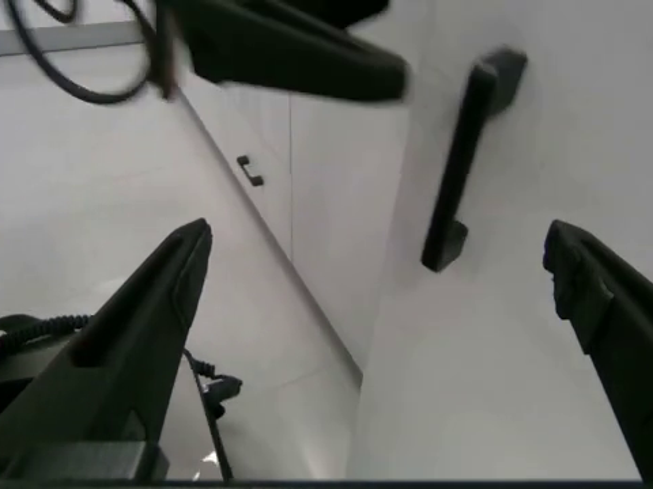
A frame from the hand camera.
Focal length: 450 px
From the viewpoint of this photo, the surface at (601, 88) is 213 millimeters away.
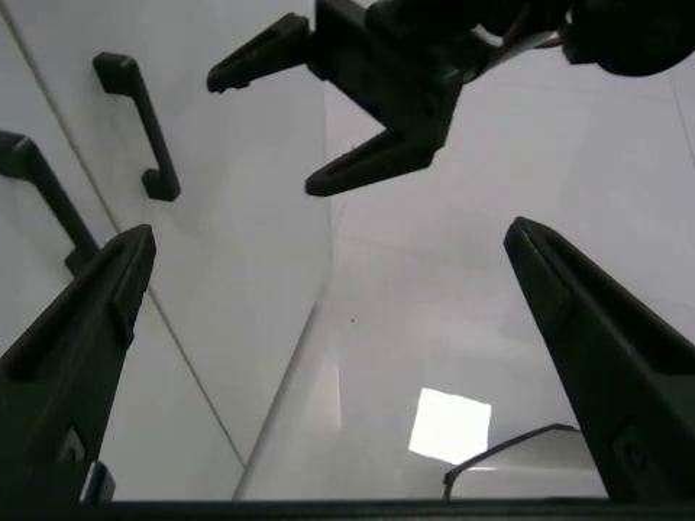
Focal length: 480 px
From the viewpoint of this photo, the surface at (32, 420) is 69 millimeters away.
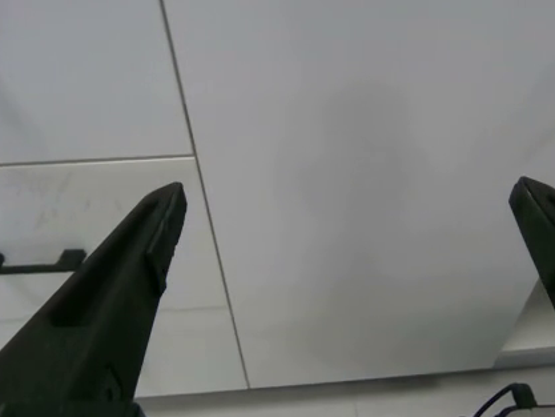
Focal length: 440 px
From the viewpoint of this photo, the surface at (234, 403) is 760 millimeters away.
